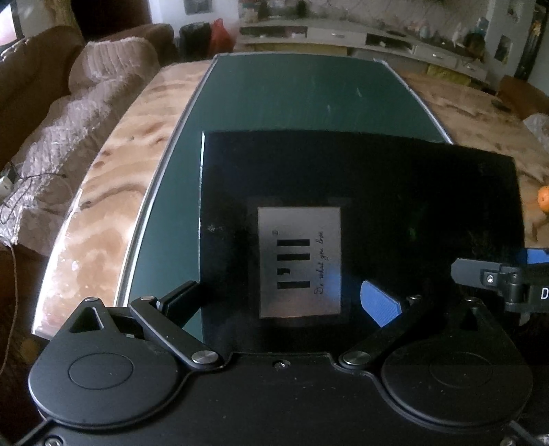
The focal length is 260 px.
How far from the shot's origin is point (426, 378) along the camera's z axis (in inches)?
1.81

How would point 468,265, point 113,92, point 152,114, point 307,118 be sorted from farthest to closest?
point 113,92 → point 152,114 → point 307,118 → point 468,265

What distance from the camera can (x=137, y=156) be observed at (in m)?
0.417

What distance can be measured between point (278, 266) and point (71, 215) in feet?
1.365

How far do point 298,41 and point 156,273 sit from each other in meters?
1.949

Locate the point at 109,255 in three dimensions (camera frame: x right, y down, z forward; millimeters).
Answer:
(-237, 47, 298)

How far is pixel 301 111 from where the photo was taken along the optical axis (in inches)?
18.62

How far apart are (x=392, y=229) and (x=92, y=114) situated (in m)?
1.050

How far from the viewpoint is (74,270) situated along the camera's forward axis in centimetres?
28.1

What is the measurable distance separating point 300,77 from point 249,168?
1.788 ft

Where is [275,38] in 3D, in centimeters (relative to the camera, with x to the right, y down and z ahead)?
(-4.1, -138.2, 157.9)

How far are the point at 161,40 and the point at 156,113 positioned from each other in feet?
3.270

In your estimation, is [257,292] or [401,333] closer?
[401,333]

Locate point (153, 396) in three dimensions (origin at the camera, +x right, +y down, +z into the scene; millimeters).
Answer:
(-28, 39, 42)

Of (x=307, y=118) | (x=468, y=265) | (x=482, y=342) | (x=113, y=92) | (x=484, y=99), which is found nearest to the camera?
(x=482, y=342)

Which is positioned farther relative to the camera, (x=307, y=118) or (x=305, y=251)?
(x=307, y=118)

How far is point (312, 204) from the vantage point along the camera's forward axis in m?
0.142

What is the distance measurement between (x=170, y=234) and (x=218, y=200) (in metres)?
0.203

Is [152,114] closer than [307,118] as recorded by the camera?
No

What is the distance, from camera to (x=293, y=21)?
4.918ft

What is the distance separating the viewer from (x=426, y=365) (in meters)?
0.050

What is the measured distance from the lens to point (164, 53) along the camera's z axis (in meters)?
1.110

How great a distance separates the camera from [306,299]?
135 mm
